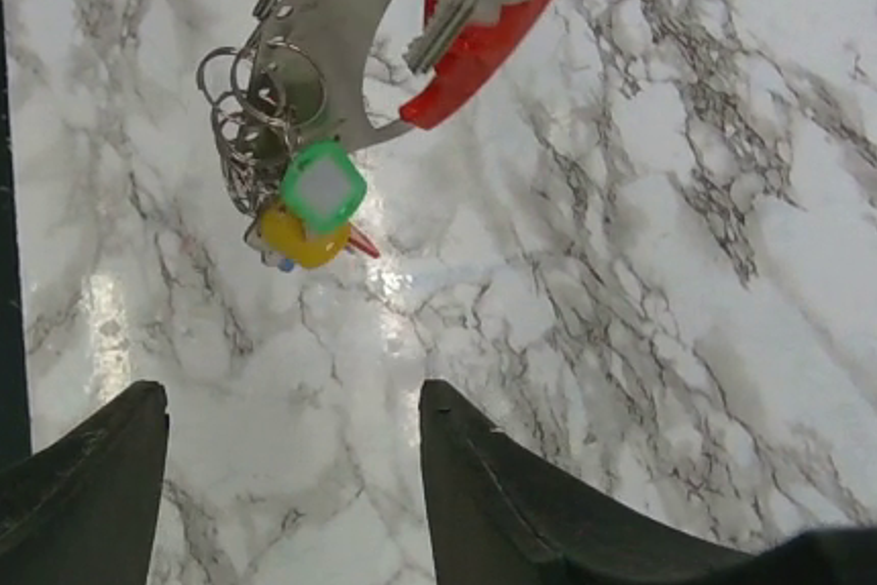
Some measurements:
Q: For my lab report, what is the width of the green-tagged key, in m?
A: 0.022
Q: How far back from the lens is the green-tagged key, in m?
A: 0.202
